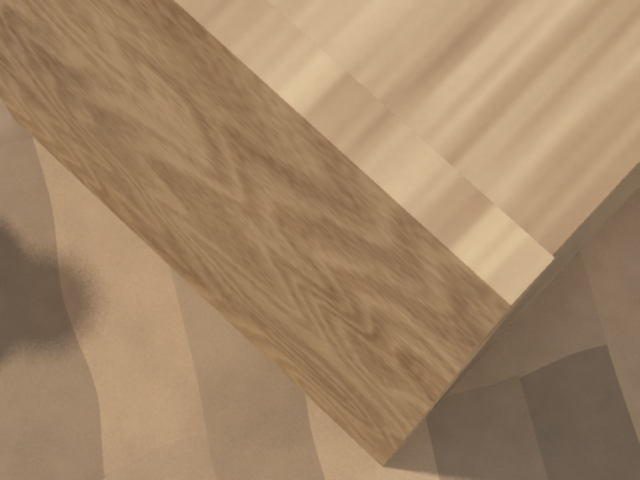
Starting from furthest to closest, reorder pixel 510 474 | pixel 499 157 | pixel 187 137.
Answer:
pixel 510 474, pixel 187 137, pixel 499 157

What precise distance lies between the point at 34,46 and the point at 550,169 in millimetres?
175

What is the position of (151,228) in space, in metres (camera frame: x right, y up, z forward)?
(-0.053, 0.004, 0.453)

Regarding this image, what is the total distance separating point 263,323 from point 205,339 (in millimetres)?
79

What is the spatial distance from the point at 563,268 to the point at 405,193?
0.316 m

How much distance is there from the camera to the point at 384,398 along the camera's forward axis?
0.353 meters

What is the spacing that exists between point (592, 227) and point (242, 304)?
14.1 centimetres

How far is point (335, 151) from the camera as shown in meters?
0.197

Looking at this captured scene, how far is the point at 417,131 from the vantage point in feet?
0.641

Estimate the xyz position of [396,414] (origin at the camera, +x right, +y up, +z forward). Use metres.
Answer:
(0.019, -0.044, 0.359)

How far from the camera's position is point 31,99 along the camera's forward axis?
426 millimetres

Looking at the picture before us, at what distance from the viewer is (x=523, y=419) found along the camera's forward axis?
0.494 meters

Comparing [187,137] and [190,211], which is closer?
[187,137]

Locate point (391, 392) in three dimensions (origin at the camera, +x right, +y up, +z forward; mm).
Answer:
(17, -36, 336)

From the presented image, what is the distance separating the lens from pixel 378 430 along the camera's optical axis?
1.363 ft

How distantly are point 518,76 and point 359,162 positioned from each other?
25 millimetres

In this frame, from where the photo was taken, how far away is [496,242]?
0.192 meters

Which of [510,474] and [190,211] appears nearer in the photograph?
[190,211]

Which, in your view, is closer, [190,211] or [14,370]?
[190,211]

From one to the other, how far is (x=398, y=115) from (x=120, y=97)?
0.381ft

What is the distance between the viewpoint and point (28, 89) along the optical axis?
1.350ft

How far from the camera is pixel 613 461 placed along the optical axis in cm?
49.2

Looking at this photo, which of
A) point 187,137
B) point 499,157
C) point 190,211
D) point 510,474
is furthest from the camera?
point 510,474
